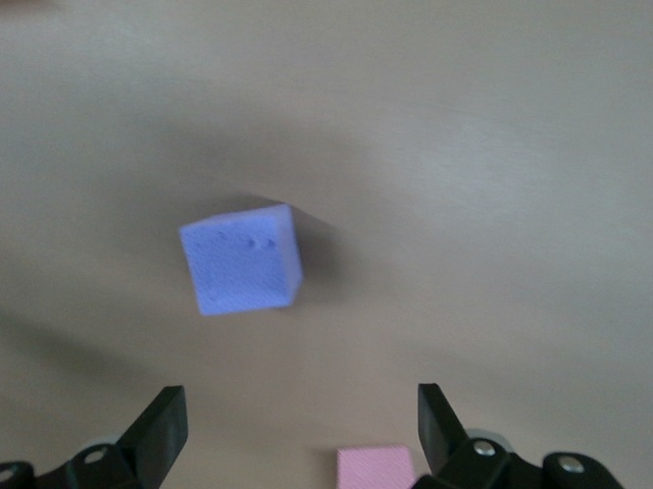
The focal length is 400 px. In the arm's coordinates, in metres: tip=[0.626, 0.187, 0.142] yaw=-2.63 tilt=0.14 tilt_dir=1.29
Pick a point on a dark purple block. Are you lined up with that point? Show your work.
Dark purple block: pixel (242, 260)
Where the gripper would land: (331, 284)
Error right in the image ≈ -0.048 m
Error up in the image ≈ 0.035 m
Image right, in the arm's axes = (cos(yaw), sin(yaw)) = (cos(-2.63), sin(-2.63)) = (-0.872, -0.490)
Image up, in the arm's axes = (-sin(yaw), cos(yaw)) = (0.490, -0.872)
Move = error right × image right + error up × image up = -0.048 × (-0.872, -0.490) + 0.035 × (0.490, -0.872) = (0.059, -0.007) m
Target = tip + move = (0.626, 0.187) + (0.059, -0.007) = (0.685, 0.180) m
Distance to move = √(0.059² + (-0.007)²) = 0.059 m
Lined up (within 0.02 m)? 0.059 ≥ 0.02, so no
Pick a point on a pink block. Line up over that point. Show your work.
Pink block: pixel (374, 467)
Where the gripper would land: (331, 284)
Error right in the image ≈ 0.034 m
Error up in the image ≈ -0.149 m
Image right, in the arm's axes = (cos(yaw), sin(yaw)) = (cos(-2.63), sin(-2.63)) = (-0.872, -0.490)
Image up, in the arm's axes = (-sin(yaw), cos(yaw)) = (0.490, -0.872)
Move = error right × image right + error up × image up = 0.034 × (-0.872, -0.490) + (-0.149) × (0.490, -0.872) = (-0.103, 0.113) m
Target = tip + move = (0.626, 0.187) + (-0.103, 0.113) = (0.523, 0.300) m
Distance to move = √((-0.103)² + 0.113²) = 0.153 m
Lined up already (within 0.02 m)? 0.153 ≥ 0.02, so no
